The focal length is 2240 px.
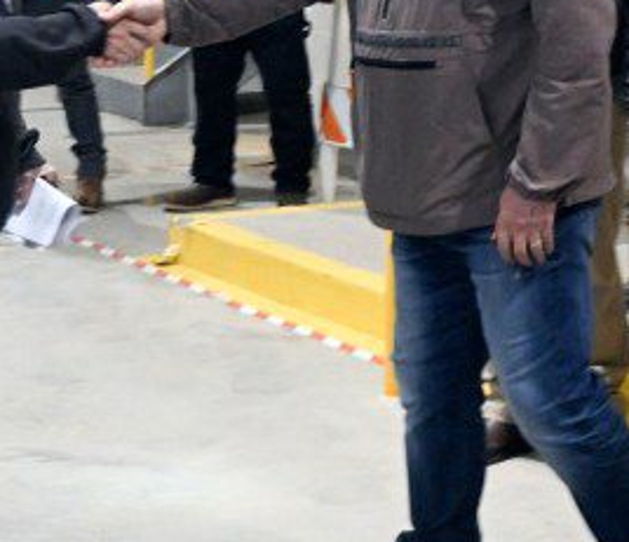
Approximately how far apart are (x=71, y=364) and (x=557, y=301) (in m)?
3.01

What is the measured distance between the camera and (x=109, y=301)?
7.61 meters

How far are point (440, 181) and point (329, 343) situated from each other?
3014 millimetres

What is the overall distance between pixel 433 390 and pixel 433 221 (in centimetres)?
38

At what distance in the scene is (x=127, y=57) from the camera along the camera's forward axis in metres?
4.25

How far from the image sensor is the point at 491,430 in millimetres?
5764

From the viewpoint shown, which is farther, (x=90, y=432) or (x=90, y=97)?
(x=90, y=97)

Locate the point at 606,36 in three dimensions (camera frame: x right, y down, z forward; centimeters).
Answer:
(52, -42, 396)

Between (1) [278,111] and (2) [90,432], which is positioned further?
(1) [278,111]

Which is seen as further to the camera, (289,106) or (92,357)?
(289,106)

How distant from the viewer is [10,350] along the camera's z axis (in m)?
6.96

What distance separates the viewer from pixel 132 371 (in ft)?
22.0

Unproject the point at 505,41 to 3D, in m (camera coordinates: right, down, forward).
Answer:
(0.34, -0.41, 4.03)

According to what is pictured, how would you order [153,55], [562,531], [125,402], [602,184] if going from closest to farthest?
[602,184]
[562,531]
[125,402]
[153,55]

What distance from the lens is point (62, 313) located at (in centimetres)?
745

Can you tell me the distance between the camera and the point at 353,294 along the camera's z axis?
7161mm

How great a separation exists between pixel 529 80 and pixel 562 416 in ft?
1.99

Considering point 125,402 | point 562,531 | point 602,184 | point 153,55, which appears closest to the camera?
point 602,184

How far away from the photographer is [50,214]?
4.53m

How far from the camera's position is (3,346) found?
701 cm

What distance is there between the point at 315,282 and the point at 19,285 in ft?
3.79

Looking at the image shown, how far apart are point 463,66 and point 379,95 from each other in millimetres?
180

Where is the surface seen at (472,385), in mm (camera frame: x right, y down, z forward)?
(303, 220, 4321)
